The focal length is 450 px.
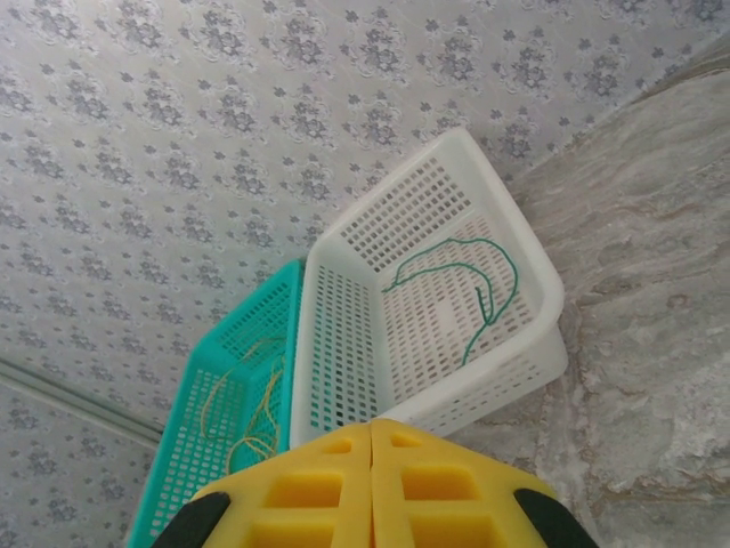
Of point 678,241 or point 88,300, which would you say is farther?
point 88,300

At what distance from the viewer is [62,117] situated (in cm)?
53.2

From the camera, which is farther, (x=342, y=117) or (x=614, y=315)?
(x=342, y=117)

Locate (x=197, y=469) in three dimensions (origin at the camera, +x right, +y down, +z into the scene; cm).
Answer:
(-22.3, 25.9, 58.6)

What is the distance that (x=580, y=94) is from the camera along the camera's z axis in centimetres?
52.5

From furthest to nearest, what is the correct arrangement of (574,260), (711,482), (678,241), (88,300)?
1. (88,300)
2. (574,260)
3. (678,241)
4. (711,482)

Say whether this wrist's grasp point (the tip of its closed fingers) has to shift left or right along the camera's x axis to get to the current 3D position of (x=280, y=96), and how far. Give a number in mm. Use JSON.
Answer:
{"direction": "left", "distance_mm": 103}

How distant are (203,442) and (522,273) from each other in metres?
0.48

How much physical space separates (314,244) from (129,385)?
517 mm

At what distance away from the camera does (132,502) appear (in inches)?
33.23

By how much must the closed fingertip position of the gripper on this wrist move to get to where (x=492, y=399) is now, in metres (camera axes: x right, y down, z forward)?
(0.100, 0.065, 0.264)

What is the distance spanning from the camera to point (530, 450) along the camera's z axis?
1.141 feet

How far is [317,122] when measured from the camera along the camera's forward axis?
1.778ft

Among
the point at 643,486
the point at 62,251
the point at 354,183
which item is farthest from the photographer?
the point at 62,251

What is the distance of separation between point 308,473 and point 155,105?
0.56 meters

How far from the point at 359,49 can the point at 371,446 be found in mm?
499

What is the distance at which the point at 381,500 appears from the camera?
0.204 feet

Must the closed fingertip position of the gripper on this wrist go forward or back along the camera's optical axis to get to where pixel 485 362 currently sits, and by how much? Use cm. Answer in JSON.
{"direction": "forward", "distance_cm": 20.2}

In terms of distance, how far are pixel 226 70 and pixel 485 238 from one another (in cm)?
35.6

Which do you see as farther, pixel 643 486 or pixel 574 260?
pixel 574 260

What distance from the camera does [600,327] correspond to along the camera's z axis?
368 millimetres

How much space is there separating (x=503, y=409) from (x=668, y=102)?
1.199 feet

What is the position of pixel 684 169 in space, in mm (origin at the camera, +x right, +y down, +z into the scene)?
(289, -95, 401)

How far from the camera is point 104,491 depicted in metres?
0.82

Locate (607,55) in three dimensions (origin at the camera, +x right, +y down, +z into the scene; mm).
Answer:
(272, -248, 499)

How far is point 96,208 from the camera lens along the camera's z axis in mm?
611

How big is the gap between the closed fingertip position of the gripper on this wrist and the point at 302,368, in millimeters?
370
